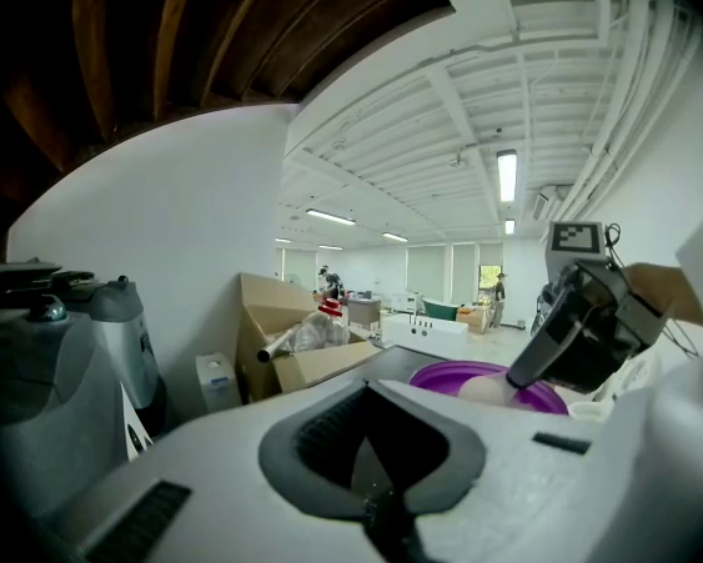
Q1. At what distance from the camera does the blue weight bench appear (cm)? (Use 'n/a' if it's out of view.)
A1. n/a

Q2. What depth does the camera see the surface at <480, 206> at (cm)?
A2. 293 centimetres.

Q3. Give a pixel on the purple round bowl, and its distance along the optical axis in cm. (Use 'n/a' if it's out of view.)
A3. <458, 378>, 21 centimetres

